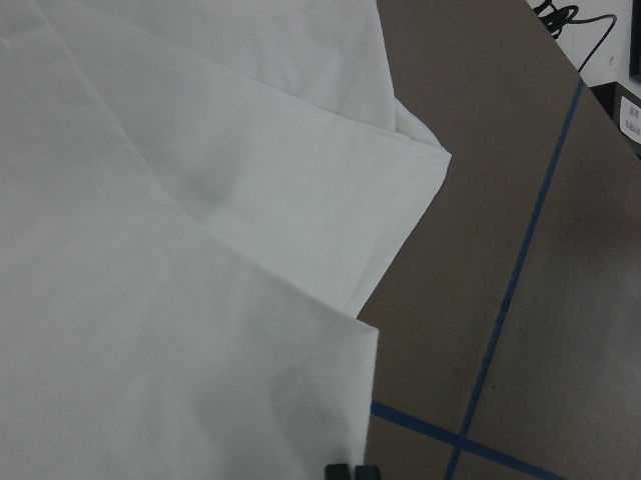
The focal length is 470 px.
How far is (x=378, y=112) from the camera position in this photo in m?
0.34

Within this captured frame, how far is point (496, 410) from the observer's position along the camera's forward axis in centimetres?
43.4

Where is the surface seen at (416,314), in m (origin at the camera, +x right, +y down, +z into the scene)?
(0.076, 0.057, 0.370)

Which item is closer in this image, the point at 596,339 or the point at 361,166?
the point at 361,166

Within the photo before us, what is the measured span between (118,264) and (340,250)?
144 mm

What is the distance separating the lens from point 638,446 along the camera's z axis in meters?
0.61

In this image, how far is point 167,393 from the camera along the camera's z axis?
0.820ft

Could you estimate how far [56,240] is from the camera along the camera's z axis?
22.9 centimetres

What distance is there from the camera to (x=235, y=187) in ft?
0.92

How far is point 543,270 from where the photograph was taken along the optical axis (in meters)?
0.47

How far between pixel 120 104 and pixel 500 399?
400mm

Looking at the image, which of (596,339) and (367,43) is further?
(596,339)

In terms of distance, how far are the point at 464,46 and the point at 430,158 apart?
0.358ft

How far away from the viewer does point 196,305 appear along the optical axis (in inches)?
10.31

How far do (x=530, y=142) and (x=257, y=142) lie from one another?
0.29 m

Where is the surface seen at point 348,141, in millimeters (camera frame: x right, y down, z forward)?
(19, -71, 326)

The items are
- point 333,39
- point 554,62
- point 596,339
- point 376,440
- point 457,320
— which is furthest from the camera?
point 596,339

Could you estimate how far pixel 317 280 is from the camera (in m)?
0.32

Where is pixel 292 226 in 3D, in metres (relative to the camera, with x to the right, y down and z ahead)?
(-0.018, -0.011, 0.304)

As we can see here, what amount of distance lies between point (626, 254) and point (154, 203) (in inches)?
22.23

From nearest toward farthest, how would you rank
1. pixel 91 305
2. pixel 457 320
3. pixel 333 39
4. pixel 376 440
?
pixel 91 305, pixel 333 39, pixel 376 440, pixel 457 320

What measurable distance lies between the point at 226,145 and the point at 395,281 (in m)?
0.16

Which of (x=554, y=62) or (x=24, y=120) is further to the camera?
(x=554, y=62)
